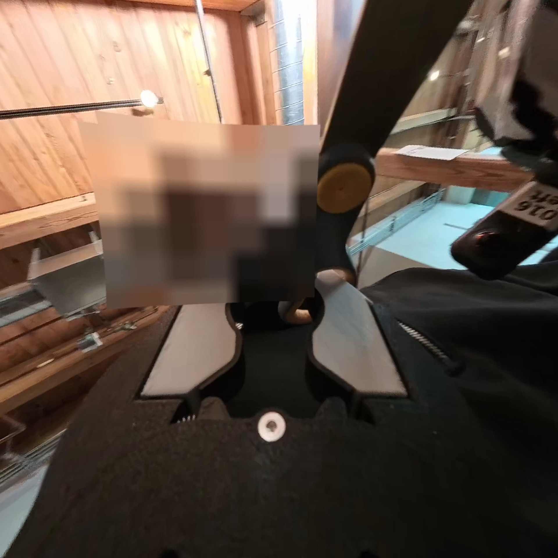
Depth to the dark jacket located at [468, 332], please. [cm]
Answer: 18.8cm
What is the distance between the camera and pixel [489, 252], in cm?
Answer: 18.2cm
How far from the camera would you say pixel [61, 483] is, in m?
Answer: 0.047m
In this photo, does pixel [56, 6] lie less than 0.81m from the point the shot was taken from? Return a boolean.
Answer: False
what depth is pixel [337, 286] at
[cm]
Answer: 10.4cm
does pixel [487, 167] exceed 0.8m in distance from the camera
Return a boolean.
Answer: True
